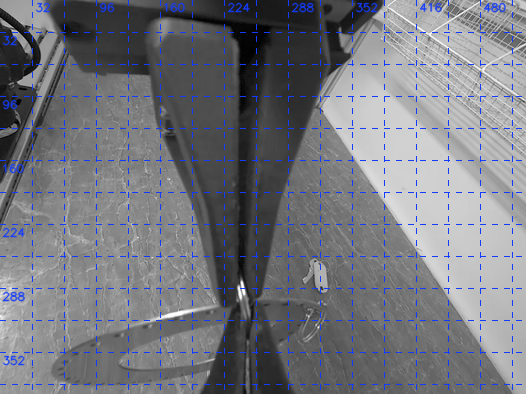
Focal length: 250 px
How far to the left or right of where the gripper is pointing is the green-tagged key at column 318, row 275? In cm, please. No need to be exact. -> 12 cm to the right
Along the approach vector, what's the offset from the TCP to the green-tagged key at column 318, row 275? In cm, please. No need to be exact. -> Around 24 cm
